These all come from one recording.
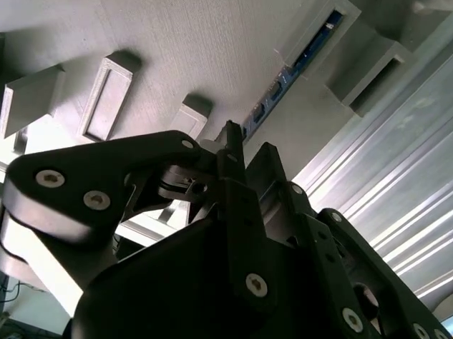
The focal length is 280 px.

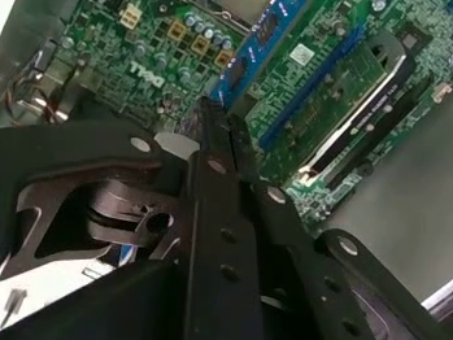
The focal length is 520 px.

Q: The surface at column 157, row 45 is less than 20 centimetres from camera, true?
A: No
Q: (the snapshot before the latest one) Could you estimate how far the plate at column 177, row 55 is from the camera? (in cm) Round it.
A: Approximately 16 centimetres
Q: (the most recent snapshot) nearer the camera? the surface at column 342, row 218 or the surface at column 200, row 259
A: The surface at column 200, row 259
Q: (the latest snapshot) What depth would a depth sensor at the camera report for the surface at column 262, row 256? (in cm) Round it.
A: Approximately 11 centimetres
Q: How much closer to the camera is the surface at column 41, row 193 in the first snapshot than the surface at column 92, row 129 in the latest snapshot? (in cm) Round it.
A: 4 centimetres
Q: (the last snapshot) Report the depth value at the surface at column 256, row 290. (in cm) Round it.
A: Approximately 9 centimetres
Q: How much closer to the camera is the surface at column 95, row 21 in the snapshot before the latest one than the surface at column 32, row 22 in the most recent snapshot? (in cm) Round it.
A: 11 centimetres
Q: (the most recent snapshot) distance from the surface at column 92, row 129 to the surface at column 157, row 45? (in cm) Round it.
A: Approximately 25 centimetres
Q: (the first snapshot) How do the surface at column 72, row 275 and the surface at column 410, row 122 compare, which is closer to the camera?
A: The surface at column 72, row 275
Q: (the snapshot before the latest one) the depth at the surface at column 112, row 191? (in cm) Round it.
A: Approximately 8 centimetres
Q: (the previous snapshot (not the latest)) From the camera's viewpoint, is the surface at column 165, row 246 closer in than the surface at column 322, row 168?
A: Yes
